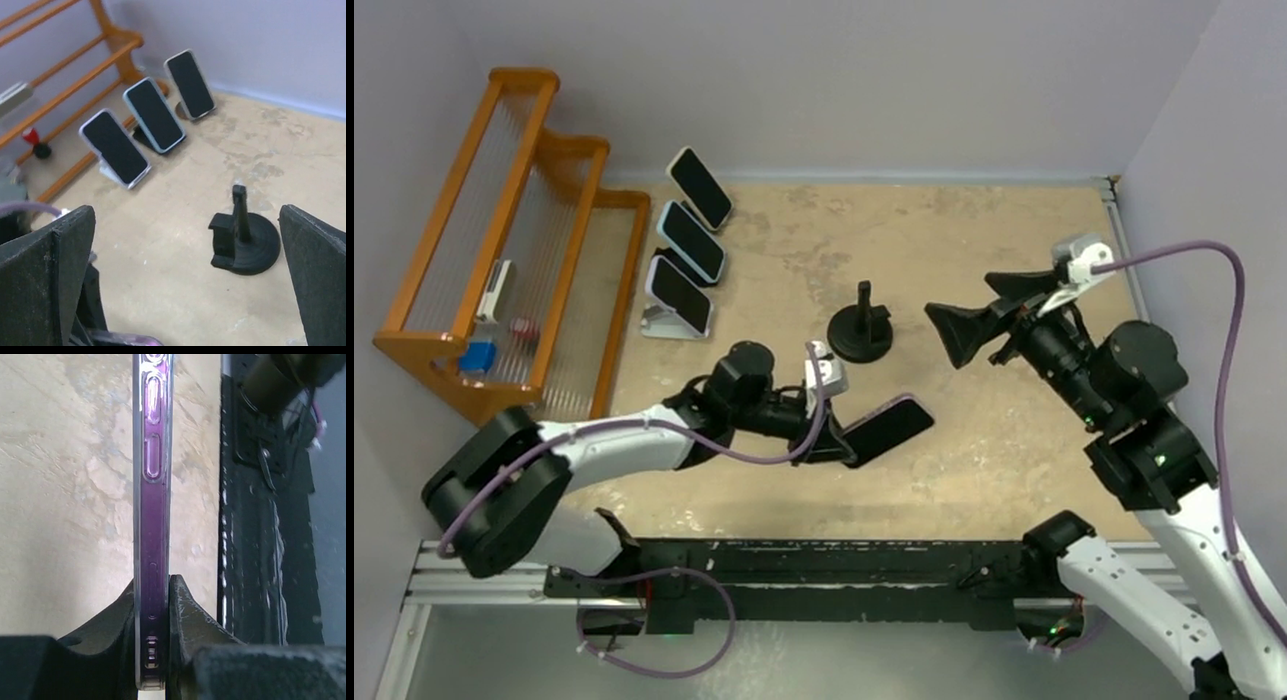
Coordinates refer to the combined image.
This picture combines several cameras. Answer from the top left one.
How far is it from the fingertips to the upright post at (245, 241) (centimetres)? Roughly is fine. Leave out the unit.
38
